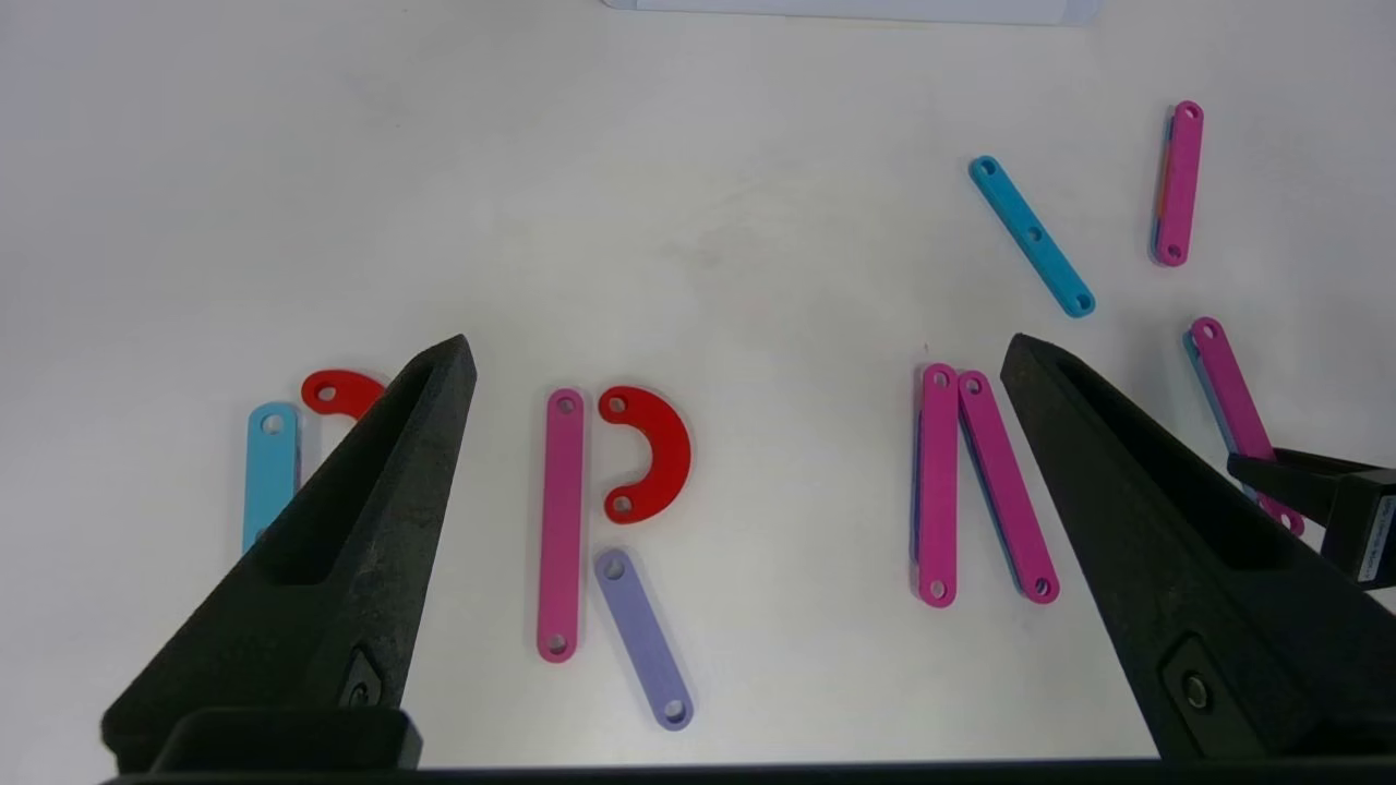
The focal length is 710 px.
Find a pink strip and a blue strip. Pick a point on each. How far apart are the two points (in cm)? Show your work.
Pink strip: pixel (560, 570), depth ≈ 33.1 cm
Blue strip: pixel (1044, 254), depth ≈ 43.2 cm
Offset in the image plane ≈ 32.6 cm
Depth offset = 43.2 - 33.1 = 10.1 cm
Straight-line distance = sqrt(offset in the image plane^2 + depth offset^2) = sqrt(32.6^2 + 10.1^2) = 34.1 cm
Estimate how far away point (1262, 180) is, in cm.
49.1
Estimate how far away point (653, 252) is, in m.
0.390
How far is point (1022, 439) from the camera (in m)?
0.402
